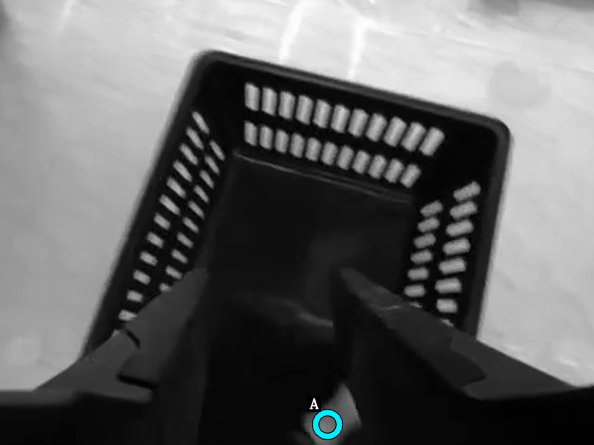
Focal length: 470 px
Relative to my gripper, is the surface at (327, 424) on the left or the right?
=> Right.
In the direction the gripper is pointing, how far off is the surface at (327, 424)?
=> Around 44 mm.
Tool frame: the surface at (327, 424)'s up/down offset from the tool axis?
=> Down 82 mm.
